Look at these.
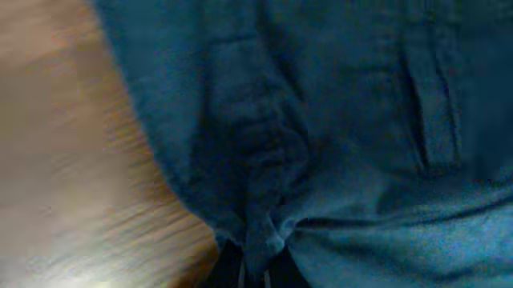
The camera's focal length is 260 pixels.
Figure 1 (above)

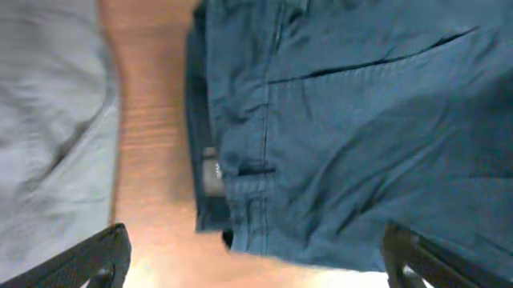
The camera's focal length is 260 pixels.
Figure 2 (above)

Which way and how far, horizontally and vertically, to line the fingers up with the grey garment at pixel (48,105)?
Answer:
16.4 cm left, 1.1 cm up
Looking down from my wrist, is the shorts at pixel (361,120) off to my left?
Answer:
No
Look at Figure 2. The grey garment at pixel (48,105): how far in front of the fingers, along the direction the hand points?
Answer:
12.5 cm
